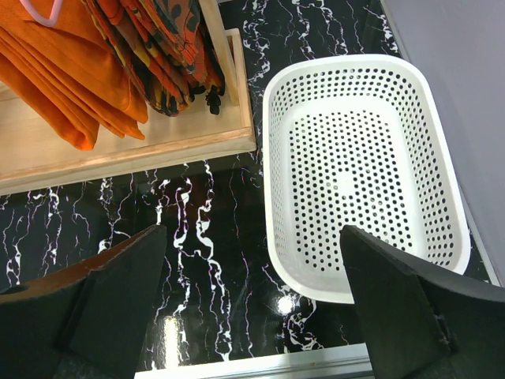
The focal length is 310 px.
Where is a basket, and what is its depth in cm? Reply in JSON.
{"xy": [357, 153], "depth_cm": 50.4}
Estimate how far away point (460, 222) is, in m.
0.372
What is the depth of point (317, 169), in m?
0.502
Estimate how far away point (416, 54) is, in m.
0.561
